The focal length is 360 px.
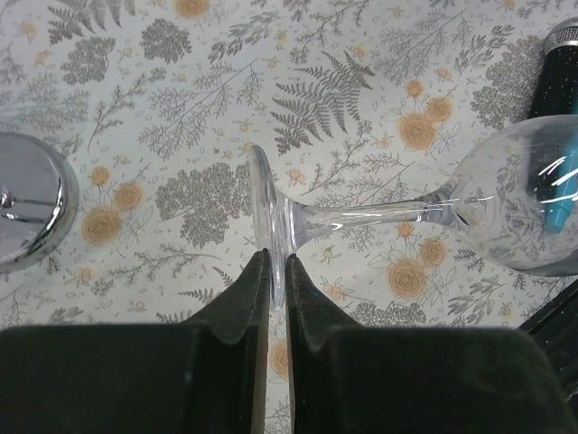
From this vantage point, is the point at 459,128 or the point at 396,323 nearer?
the point at 396,323

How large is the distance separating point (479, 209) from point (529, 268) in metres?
0.03

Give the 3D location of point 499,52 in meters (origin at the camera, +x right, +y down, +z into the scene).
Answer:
(0.275, -0.211, 0.442)

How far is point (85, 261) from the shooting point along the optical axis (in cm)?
36.1

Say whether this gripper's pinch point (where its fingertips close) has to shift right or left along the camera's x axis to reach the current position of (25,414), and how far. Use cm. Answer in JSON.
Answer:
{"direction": "left", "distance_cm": 2.0}

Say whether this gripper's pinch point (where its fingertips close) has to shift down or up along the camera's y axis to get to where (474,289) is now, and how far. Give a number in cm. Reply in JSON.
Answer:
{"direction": "down", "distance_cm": 5.6}

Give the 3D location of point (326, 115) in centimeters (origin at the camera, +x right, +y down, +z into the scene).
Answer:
(5.2, -12.1, 41.0)

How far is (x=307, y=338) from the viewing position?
65 mm

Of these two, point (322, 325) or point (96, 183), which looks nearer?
point (322, 325)

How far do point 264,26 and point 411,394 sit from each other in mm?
475

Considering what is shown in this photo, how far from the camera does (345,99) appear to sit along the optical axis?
1.365ft

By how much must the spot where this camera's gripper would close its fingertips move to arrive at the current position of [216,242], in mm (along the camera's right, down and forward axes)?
(-67, 6, 223)

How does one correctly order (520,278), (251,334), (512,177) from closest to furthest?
(251,334)
(512,177)
(520,278)

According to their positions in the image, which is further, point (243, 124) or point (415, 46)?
point (415, 46)

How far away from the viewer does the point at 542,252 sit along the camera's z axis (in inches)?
5.78

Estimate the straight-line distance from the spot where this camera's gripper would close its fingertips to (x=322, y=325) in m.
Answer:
0.07

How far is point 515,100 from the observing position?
42.8 cm

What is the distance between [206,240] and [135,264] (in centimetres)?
7.6

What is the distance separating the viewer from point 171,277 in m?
0.36

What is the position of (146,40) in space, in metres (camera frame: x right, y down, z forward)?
(-0.161, -0.214, 0.418)

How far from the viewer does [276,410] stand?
0.34 m

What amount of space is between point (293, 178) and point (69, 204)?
0.24m

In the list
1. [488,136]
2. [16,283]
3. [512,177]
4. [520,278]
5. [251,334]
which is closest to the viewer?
[251,334]

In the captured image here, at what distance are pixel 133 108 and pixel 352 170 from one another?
25.8 centimetres

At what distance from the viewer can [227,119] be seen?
40.2 cm

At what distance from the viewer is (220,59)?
41.8cm

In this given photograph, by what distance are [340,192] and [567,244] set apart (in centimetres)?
25.7
